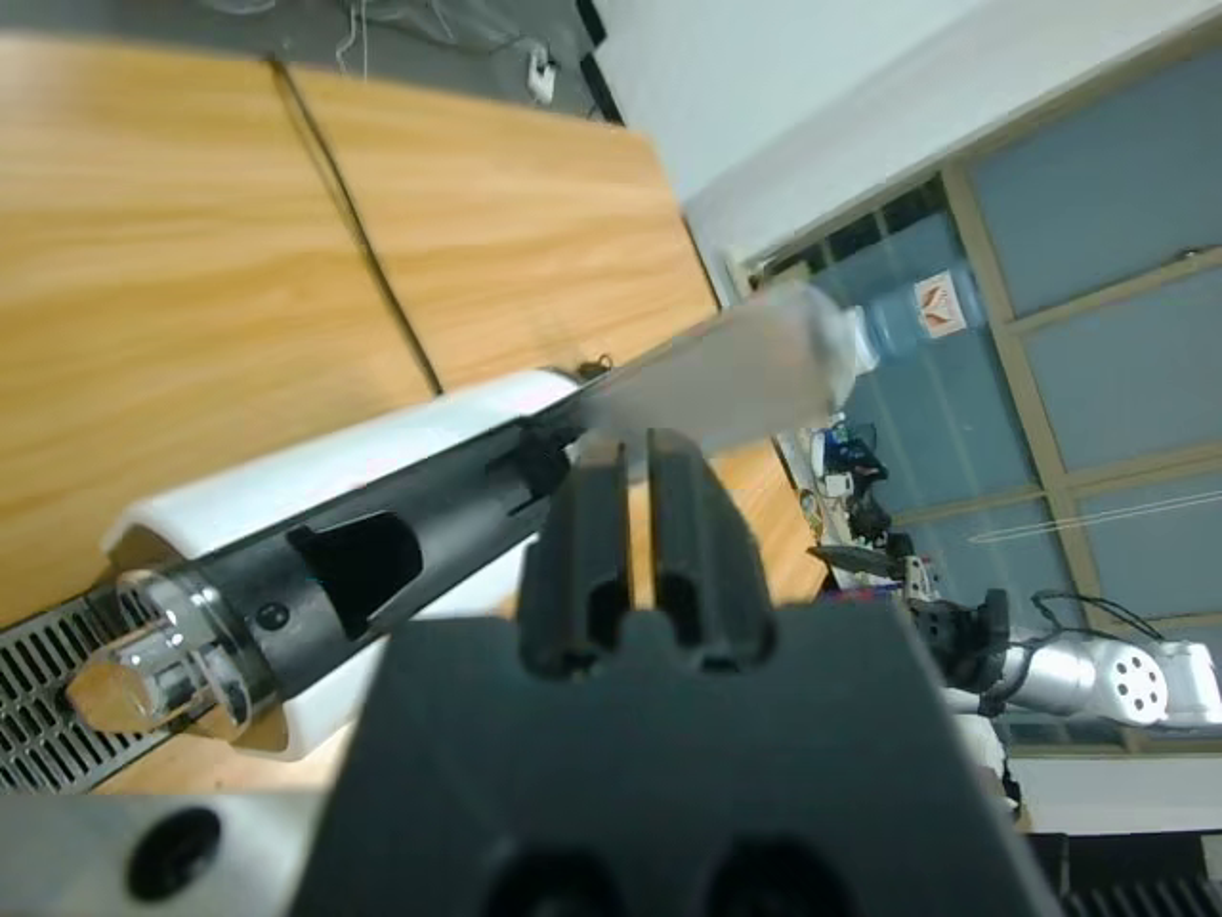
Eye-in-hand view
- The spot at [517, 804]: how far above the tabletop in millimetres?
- 371 millimeters
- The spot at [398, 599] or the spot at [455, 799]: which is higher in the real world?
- the spot at [455, 799]
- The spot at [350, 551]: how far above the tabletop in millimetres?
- 221 millimeters
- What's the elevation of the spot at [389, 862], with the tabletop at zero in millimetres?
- 365 millimeters
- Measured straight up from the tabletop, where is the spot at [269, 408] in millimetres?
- 0 millimeters
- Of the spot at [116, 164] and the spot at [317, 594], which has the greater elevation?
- the spot at [317, 594]
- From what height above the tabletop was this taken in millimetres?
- 411 millimeters
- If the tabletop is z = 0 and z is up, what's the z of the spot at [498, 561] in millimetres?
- 219 millimeters
